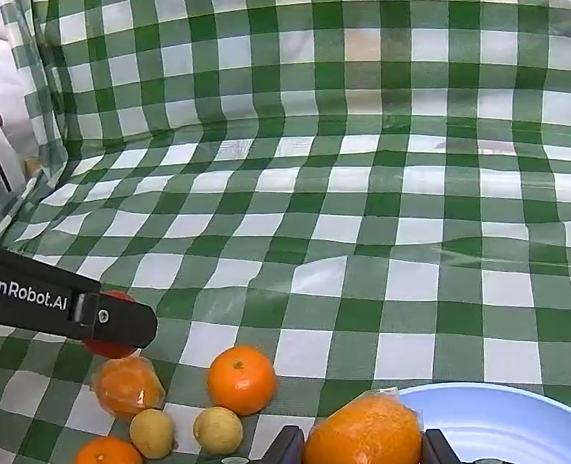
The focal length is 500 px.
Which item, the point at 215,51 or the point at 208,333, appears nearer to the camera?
the point at 208,333

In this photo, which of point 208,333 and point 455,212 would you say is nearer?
point 208,333

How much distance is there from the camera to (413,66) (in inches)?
17.08

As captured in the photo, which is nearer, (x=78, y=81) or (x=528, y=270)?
(x=528, y=270)

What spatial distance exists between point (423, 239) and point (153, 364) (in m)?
0.20

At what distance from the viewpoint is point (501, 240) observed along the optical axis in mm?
329

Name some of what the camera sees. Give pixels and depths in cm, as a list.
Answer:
- light blue plate (503, 416): 21.3 cm

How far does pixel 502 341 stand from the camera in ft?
0.87

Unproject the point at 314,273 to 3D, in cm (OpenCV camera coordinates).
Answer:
(1.9, 2.7, 33.4)

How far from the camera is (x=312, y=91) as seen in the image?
0.47 metres

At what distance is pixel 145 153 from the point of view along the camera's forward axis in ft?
1.73

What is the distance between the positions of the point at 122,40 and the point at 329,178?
27.2cm

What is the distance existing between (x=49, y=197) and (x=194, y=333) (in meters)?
0.29

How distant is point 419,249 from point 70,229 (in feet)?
0.99

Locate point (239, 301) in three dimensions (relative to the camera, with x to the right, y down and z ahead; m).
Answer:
(-0.030, 0.044, 0.326)

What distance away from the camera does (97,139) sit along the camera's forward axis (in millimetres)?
545

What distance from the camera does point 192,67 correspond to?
487 mm

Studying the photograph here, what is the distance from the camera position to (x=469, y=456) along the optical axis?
0.687 ft
